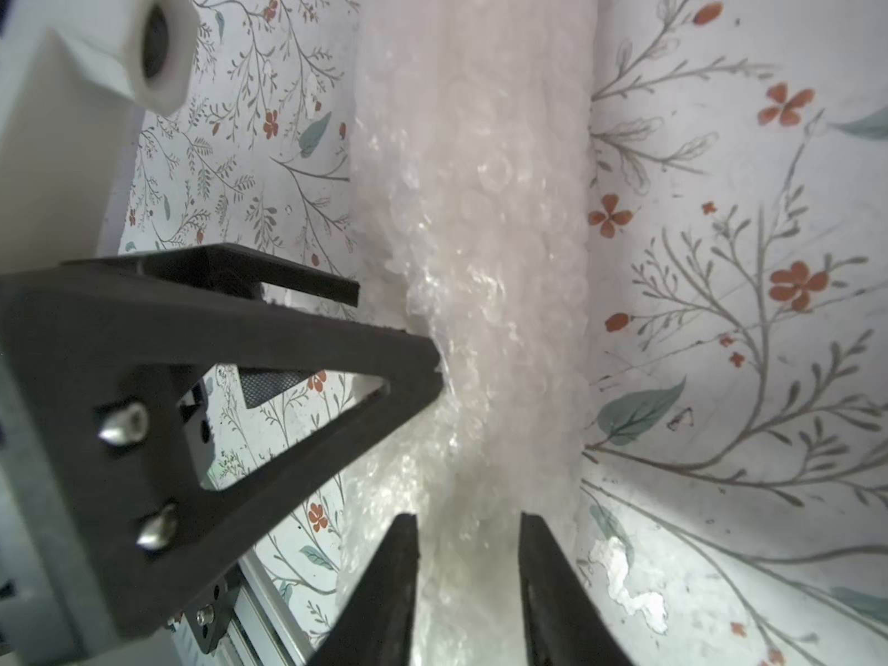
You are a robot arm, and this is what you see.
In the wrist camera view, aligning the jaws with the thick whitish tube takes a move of 0.002 metres to the left and 0.072 metres up.
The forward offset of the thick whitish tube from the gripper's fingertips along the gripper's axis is 0.051 metres.
